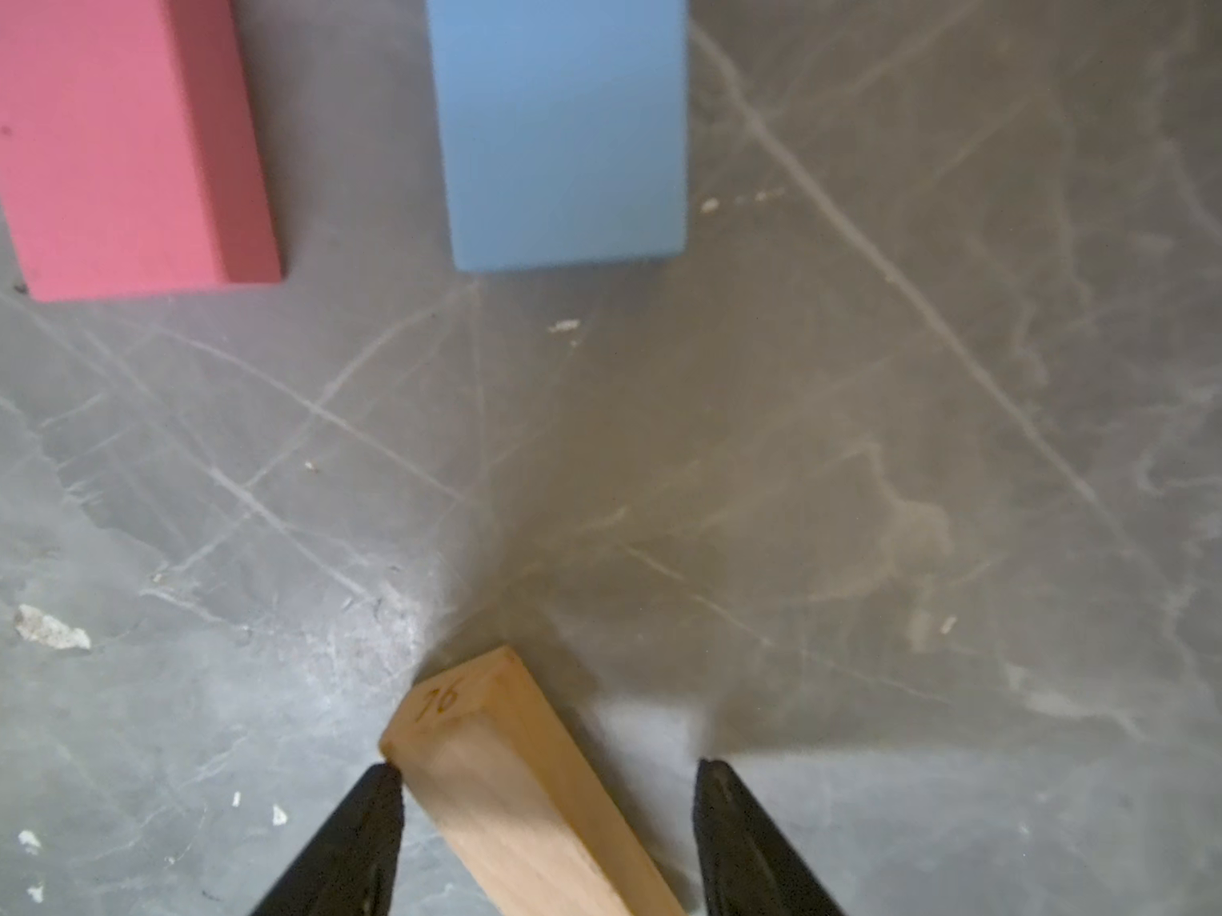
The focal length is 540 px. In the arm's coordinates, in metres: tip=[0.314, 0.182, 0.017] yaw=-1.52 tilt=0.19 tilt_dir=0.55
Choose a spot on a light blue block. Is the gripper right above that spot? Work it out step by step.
Light blue block: pixel (562, 78)
Spot straight below the gripper: (542, 790)
Offset right in the picture ~ 0.002 m
Offset up in the picture ~ 0.099 m
Picture right, in the arm's axes = (cos(yaw), sin(yaw)) = (cos(-1.52), sin(-1.52)) = (0.051, -0.999)
Picture up, in the arm's axes = (-sin(yaw), cos(yaw)) = (0.999, 0.051)
Move = offset right * picture right + offset up * picture up = 0.002 * (0.051, -0.999) + 0.099 * (0.999, 0.051) = (0.099, 0.003) m
Target = tip + move = (0.314, 0.182) + (0.099, 0.003) = (0.413, 0.185) m
Distance to move = sqrt(0.099**2 + 0.003**2) = 0.099 m
Lined up (within 0.02 m)? 0.099 >= 0.02, so no
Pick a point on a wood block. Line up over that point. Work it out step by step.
Wood block: pixel (477, 742)
Spot straight below the gripper: (542, 790)
Offset right in the picture ~ -0.009 m
Offset up in the picture ~ 0.013 m
Picture right, in the arm's axes = (cos(yaw), sin(yaw)) = (cos(-1.52), sin(-1.52)) = (0.051, -0.999)
Picture up, in the arm's axes = (-sin(yaw), cos(yaw)) = (0.999, 0.051)
Move = offset right * picture right + offset up * picture up = -0.009 * (0.051, -0.999) + 0.013 * (0.999, 0.051) = (0.013, 0.010) m
Target = tip + move = (0.314, 0.182) + (0.013, 0.010) = (0.327, 0.192) m
Distance to move = sqrt(0.013**2 + 0.010**2) = 0.016 m
Lined up already (within 0.02 m)? 0.016 < 0.02, so yes
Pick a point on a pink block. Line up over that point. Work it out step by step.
Pink block: pixel (103, 88)
Spot straight below the gripper: (542, 790)
Offset right in the picture ~ -0.054 m
Offset up in the picture ~ 0.099 m
Picture right, in the arm's axes = (cos(yaw), sin(yaw)) = (cos(-1.52), sin(-1.52)) = (0.051, -0.999)
Picture up, in the arm's axes = (-sin(yaw), cos(yaw)) = (0.999, 0.051)
Move = offset right * picture right + offset up * picture up = -0.054 * (0.051, -0.999) + 0.099 * (0.999, 0.051) = (0.096, 0.059) m
Target = tip + move = (0.314, 0.182) + (0.096, 0.059) = (0.410, 0.241) m
Distance to move = sqrt(0.096**2 + 0.059**2) = 0.113 m
Lined up already (within 0.02 m)? 0.113 >= 0.02, so no
